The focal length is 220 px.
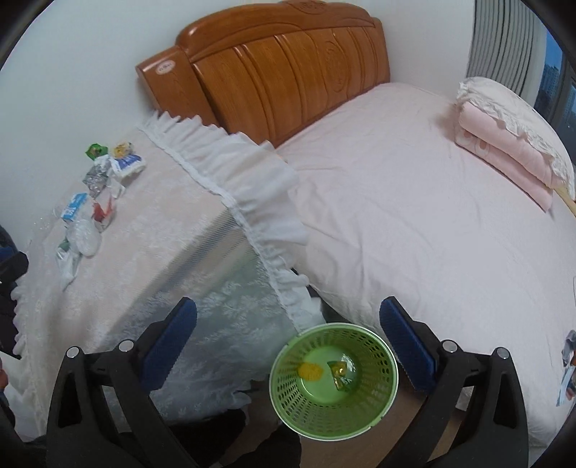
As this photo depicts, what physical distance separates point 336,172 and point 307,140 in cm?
21.4

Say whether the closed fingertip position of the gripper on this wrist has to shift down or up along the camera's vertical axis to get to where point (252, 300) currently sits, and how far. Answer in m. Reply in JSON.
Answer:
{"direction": "down", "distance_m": 0.067}

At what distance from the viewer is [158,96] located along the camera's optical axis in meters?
0.439

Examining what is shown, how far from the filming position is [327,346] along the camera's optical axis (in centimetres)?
60.9

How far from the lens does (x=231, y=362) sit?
439 mm

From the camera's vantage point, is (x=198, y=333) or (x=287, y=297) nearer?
(x=198, y=333)

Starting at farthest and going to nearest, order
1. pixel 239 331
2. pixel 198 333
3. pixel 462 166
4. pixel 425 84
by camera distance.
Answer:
pixel 425 84 → pixel 462 166 → pixel 239 331 → pixel 198 333

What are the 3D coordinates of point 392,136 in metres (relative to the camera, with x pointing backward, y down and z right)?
(-0.789, -0.424, 0.441)

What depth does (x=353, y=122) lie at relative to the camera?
858 millimetres

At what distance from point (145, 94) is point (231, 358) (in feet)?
2.553

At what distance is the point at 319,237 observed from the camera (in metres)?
0.582

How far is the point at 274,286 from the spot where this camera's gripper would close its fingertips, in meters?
0.238

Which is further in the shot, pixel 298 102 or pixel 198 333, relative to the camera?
pixel 298 102

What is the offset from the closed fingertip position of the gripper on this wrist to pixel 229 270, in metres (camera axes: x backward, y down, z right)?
(-0.161, 0.008, -0.078)

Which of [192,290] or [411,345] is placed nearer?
[411,345]

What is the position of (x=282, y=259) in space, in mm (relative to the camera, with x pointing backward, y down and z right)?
(-342, 34, -7)

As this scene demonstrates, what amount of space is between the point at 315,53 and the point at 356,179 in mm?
577

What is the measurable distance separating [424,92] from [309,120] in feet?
3.247

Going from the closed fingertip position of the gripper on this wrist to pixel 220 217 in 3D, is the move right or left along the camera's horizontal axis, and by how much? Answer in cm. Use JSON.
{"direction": "left", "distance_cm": 7.7}

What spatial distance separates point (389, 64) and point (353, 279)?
1.533 m

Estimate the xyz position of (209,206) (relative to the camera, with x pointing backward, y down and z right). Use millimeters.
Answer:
(-256, -38, -94)

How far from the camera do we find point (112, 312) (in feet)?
0.647

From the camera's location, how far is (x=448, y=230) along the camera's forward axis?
0.533 m

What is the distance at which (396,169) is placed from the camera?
68.0 centimetres

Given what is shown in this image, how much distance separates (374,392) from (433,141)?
38.46 inches

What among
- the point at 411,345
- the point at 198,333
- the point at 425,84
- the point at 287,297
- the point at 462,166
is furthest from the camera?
the point at 425,84

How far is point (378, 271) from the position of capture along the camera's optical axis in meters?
0.505
